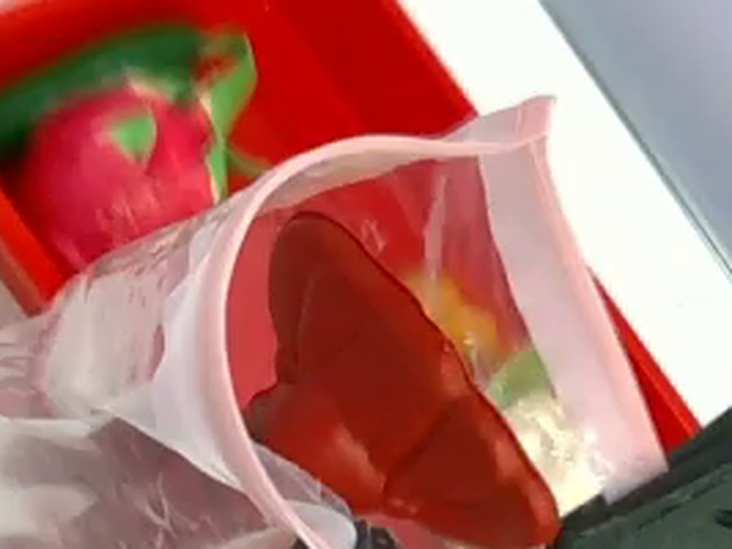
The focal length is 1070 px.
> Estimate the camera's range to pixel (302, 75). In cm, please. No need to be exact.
70 cm
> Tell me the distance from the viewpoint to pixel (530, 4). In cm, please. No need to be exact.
84 cm
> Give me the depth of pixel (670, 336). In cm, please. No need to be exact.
77 cm
